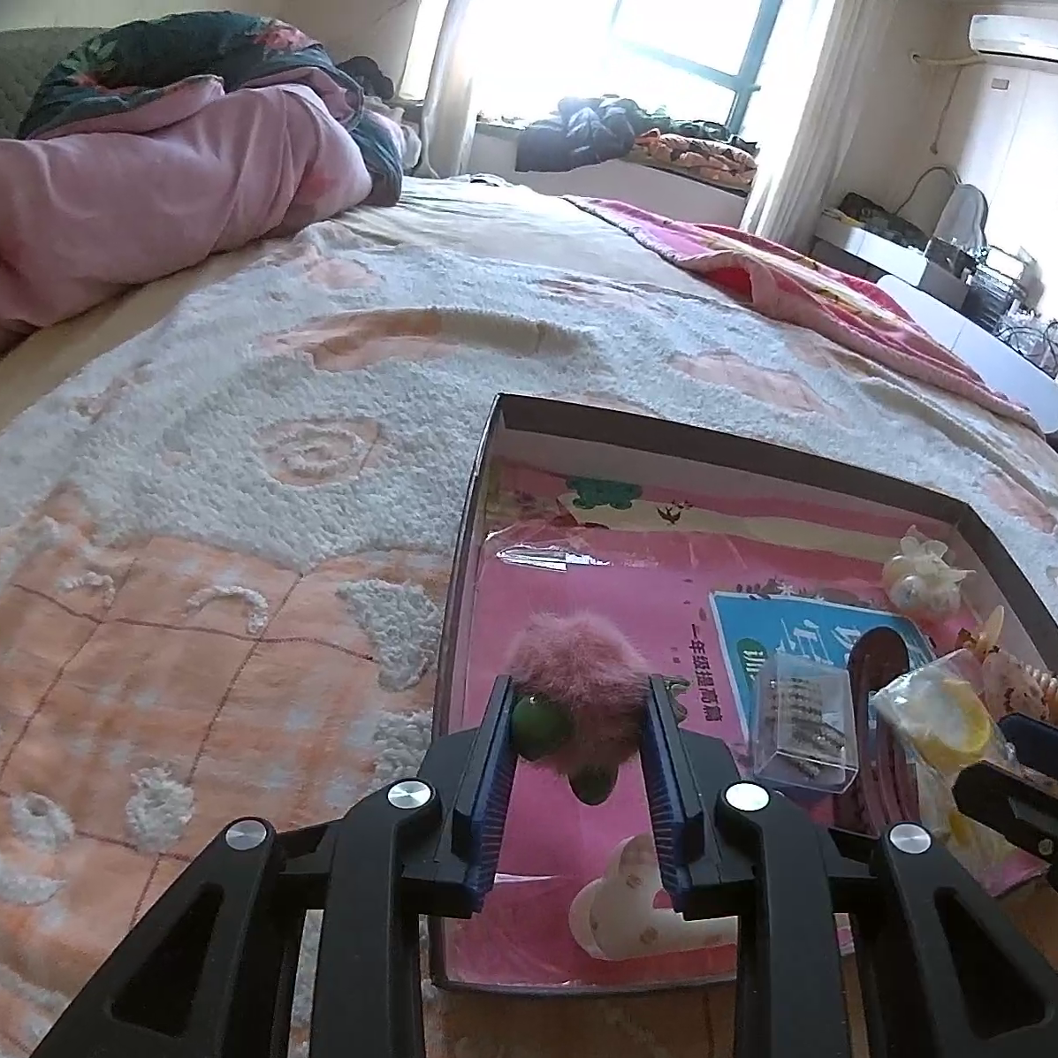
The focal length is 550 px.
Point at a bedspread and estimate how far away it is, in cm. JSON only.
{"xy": [163, 616], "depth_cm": 15.4}
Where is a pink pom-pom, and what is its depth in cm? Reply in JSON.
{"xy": [576, 660], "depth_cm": 11.0}
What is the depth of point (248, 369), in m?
0.28
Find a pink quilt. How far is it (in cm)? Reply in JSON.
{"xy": [792, 289], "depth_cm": 61.9}
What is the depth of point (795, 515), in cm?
27.6
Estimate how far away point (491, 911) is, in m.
0.12
